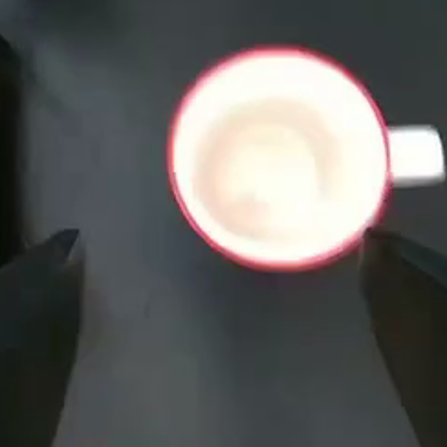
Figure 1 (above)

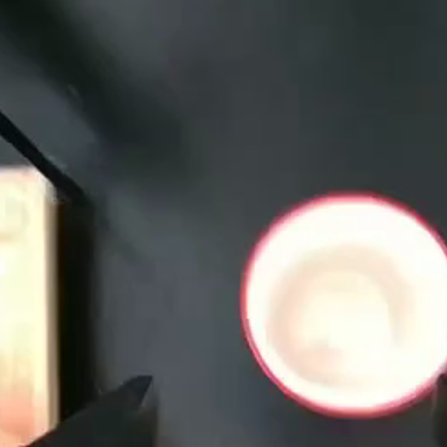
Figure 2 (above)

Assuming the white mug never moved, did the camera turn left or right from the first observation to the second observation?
Left.

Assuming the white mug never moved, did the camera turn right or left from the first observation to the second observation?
Left.

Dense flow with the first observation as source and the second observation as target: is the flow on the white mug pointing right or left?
Right.

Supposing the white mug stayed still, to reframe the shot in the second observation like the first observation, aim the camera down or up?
Down.

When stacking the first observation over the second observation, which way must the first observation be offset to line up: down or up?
Down.

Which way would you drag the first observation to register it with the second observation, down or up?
Down.

